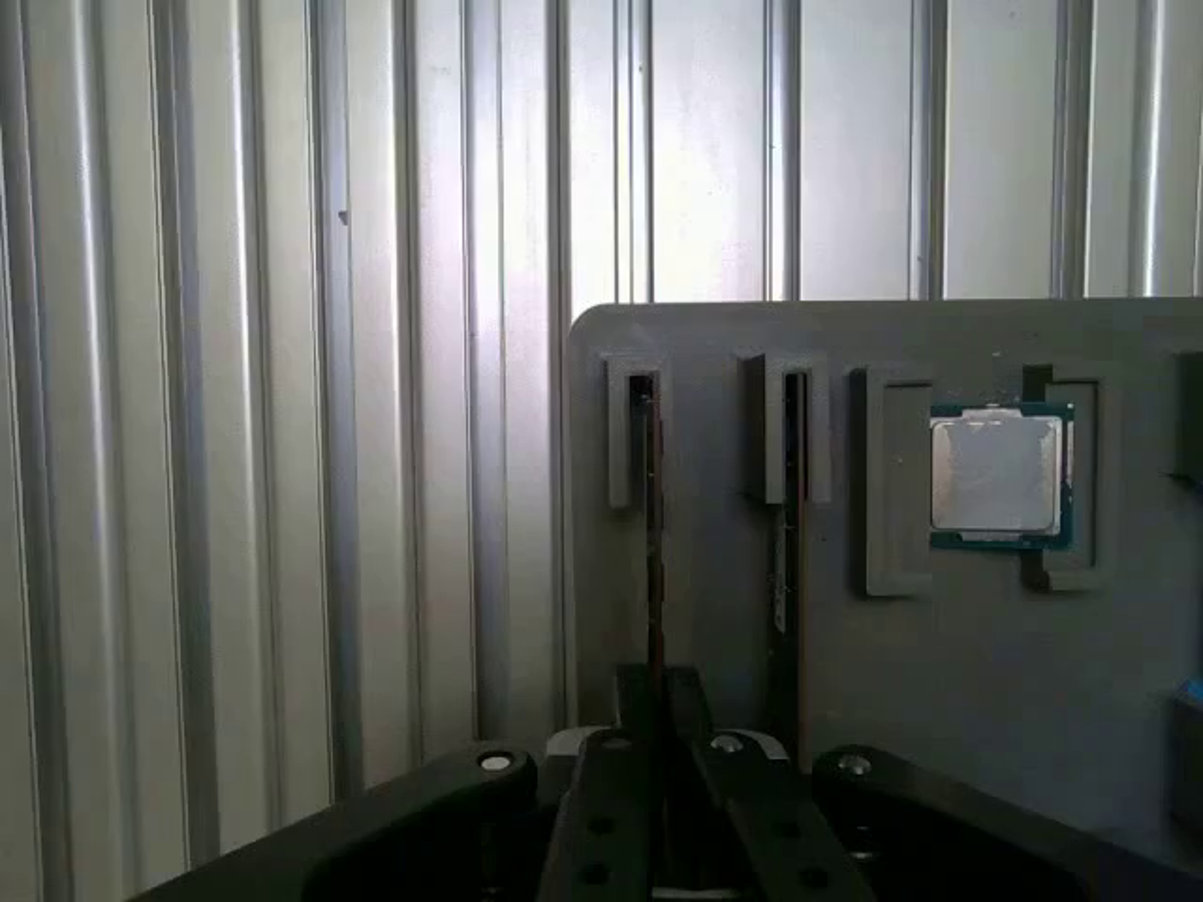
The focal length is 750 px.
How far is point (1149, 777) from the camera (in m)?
0.198
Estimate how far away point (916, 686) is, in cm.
19.4
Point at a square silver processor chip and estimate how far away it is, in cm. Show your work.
Pixel: (997, 455)
Edges: (998, 408), (998, 540)
Apparent size = 540 − 408 = 132 px
Real size ≈ 3.3 cm
Depth = focal length × real size / apparent size = 750 × 3.3 / 132 = 18.8 cm
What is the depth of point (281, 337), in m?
0.193
